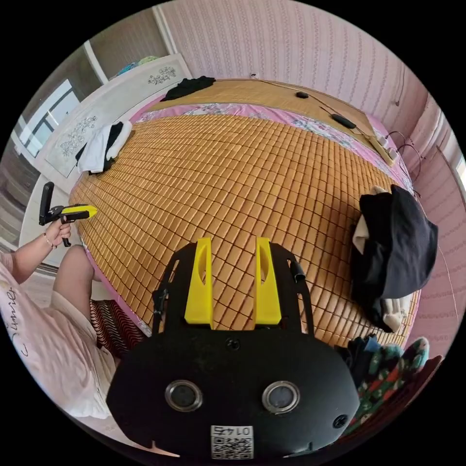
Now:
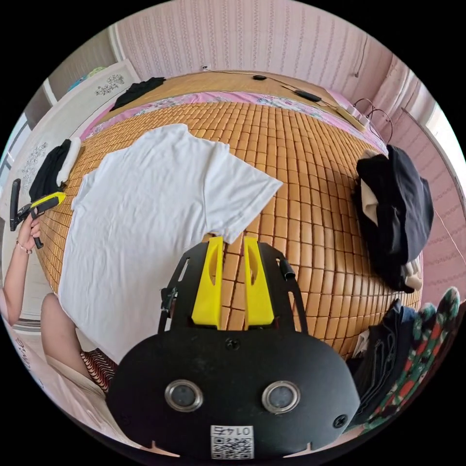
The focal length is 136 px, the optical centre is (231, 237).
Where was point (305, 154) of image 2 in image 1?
[319, 181]
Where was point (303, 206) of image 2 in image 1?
[302, 225]
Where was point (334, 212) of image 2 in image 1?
[329, 237]
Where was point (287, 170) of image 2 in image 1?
[298, 193]
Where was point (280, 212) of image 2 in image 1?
[281, 226]
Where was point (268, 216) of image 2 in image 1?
[271, 227]
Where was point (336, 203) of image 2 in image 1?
[334, 229]
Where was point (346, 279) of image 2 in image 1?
[323, 294]
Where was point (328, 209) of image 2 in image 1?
[324, 233]
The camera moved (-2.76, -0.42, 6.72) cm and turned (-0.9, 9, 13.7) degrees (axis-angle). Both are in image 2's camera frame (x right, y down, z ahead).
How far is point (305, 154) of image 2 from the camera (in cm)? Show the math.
In image 1: (319, 181)
Lens distortion: too large to triangulate
Depth by eye ≈ 23.6 cm
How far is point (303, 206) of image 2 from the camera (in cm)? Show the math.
In image 1: (302, 225)
Lens distortion: too large to triangulate
Depth by eye ≈ 20.0 cm
